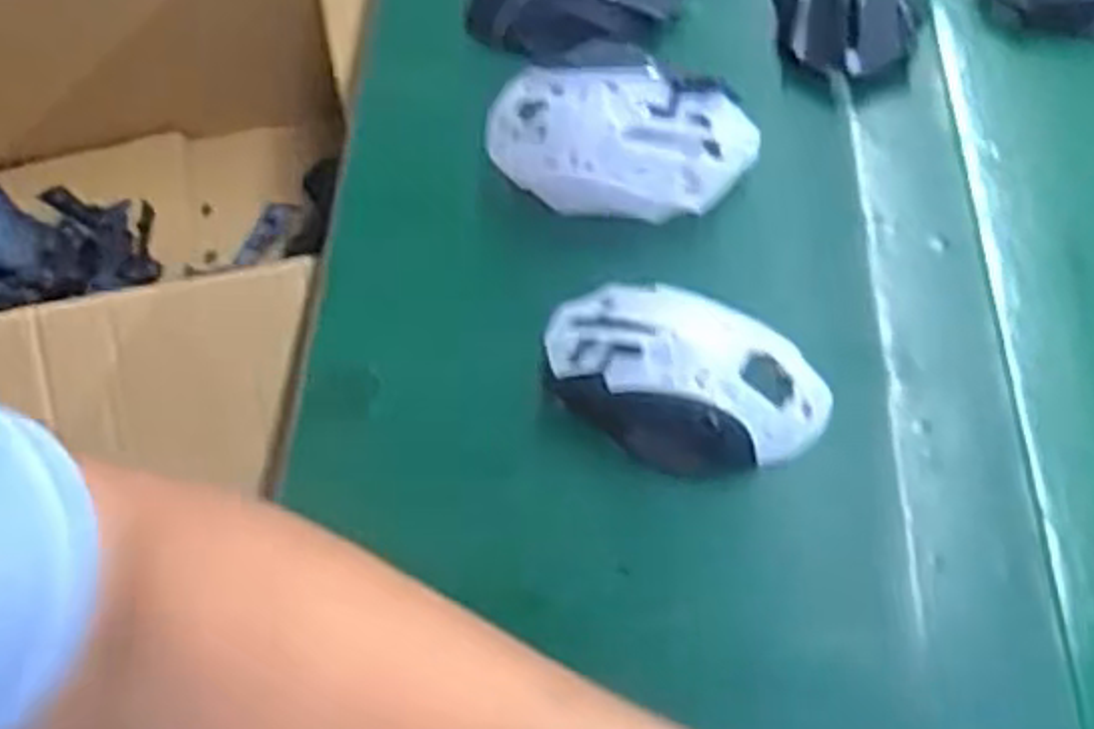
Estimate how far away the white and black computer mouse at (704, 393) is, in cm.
46.4
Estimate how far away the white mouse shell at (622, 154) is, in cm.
51.5
